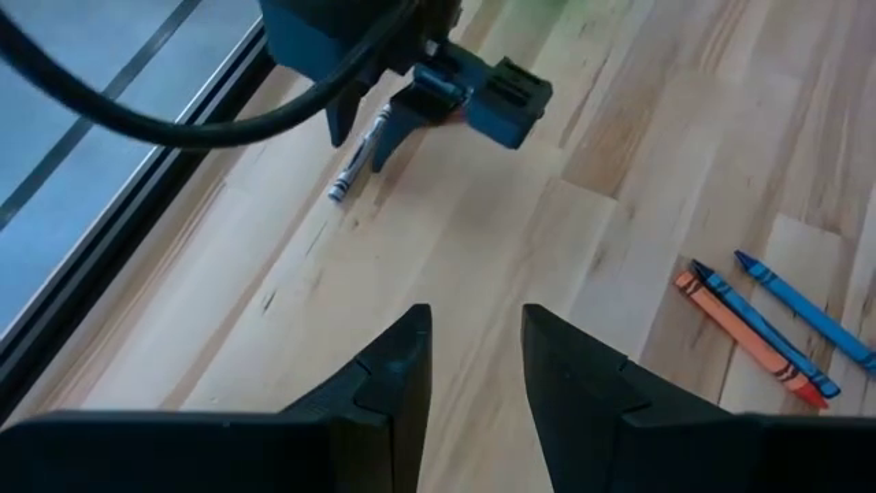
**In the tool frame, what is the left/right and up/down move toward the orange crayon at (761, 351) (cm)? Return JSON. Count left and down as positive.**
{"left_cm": -16.0, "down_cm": 7.5}

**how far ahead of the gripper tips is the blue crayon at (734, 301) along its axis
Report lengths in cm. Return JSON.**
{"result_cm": 12.3}

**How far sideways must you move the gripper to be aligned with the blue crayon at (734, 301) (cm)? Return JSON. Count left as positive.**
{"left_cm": -15.2}

